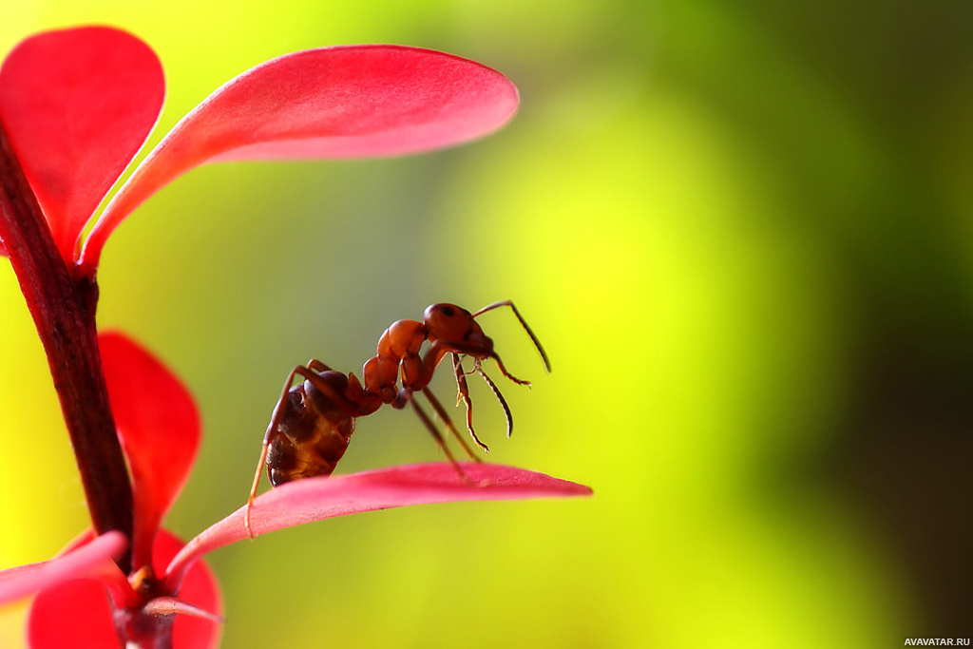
distance camera the red leaf at <324, 115>
No need to be exact.
31 millimetres
What distance separates point <64, 351> from the camera? No need to be exact.
30 millimetres
Report the point-to-point distance between point <472, 75> and the red leaf at <324, 115>. No need to be exact.
4 millimetres
Is point <11, 87> less than 40 millimetres away from where the picture was taken? Answer yes or no.
yes
In this picture, how far from the camera is point <472, 75>? No need to be exact.
30 millimetres
